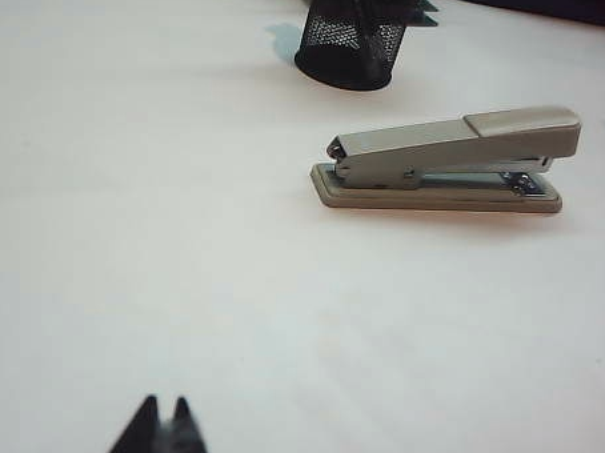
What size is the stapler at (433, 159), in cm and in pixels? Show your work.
True size ~ 13.5 cm
Opposite edges: (335, 159), (552, 159)
Size in pixels = 552 - 335 = 217 px
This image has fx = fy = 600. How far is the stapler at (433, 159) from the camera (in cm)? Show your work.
Depth = focal length * true size / size in pixels = 600 * 13.5 / 217 = 37.3 cm
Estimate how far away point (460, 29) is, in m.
0.64
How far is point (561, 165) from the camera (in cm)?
43.3
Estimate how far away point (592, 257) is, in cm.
35.0
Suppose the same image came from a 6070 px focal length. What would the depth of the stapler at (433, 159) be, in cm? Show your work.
Depth = focal length * true size / size in pixels = 6070 * 13.5 / 217 = 377.6 cm
